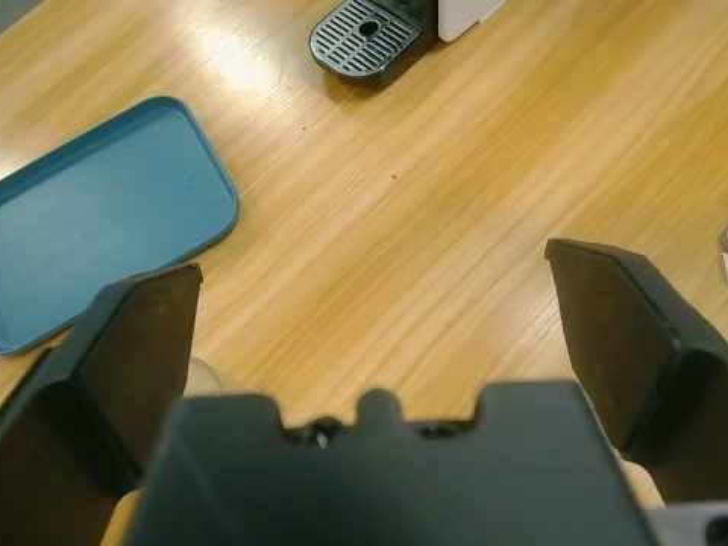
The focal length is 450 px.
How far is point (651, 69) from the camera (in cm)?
37.8
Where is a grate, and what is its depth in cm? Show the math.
Pixel: (360, 38)
Edge pixels: (329, 67), (387, 12)
Span in the image = sqrt((387 - 329)**2 + (67 - 12)**2) = 80 px
Physical span ~ 7.3 cm
Depth = focal length * physical span / span in the image = 450 * 7.3 / 80 = 41.1 cm
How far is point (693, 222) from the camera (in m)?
0.33
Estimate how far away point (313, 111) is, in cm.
40.7
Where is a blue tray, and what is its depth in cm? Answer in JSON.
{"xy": [134, 194], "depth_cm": 40.0}
